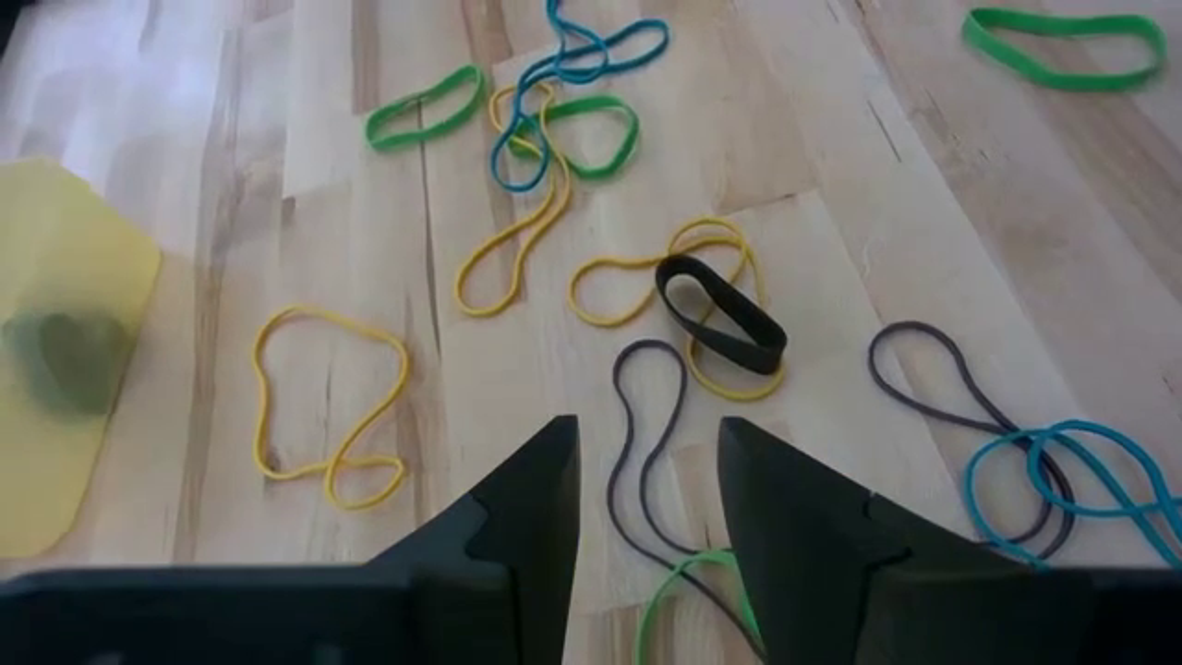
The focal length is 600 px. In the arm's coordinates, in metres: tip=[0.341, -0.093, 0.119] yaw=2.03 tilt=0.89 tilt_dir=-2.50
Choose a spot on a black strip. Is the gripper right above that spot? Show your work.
Black strip: at (758, 357)
Where the gripper would land: (697, 552)
Gap right in the image ≈ 0.028 m
Gap up in the image ≈ 0.062 m
Image right, in the arm's axes = (cos(yaw), sin(yaw)) = (cos(2.03), sin(2.03)) = (-0.443, 0.896)
Image up, in the arm's axes = (-sin(yaw), cos(yaw)) = (-0.896, -0.443)
Move = gap right × image right + gap up × image up = 0.028 × (-0.443, 0.896) + 0.062 × (-0.896, -0.443) = (-0.068, -0.002) m
Goal = tip + move = (0.341, -0.093) + (-0.068, -0.002) = (0.273, -0.095) m
Distance to move = √((-0.068)² + (-0.002)²) = 0.068 m
Lined up (within 0.02 m)? 0.068 ≥ 0.02, so no
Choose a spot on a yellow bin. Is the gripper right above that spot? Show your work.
Yellow bin: at (80, 259)
Where the gripper would land: (697, 552)
Gap right in the image ≈ -0.282 m
Gap up in the image ≈ 0.137 m
Image right, in the arm's axes = (cos(yaw), sin(yaw)) = (cos(2.03), sin(2.03)) = (-0.443, 0.896)
Image up, in the arm's axes = (-sin(yaw), cos(yaw)) = (-0.896, -0.443)
Move = gap right × image right + gap up × image up = -0.282 × (-0.443, 0.896) + 0.137 × (-0.896, -0.443) = (0.002, -0.313) m
Goal = tip + move = (0.341, -0.093) + (0.002, -0.313) = (0.343, -0.406) m
Distance to move = √(0.002² + (-0.313)²) = 0.313 m
Lined up (within 0.02 m)? 0.313 ≥ 0.02, so no
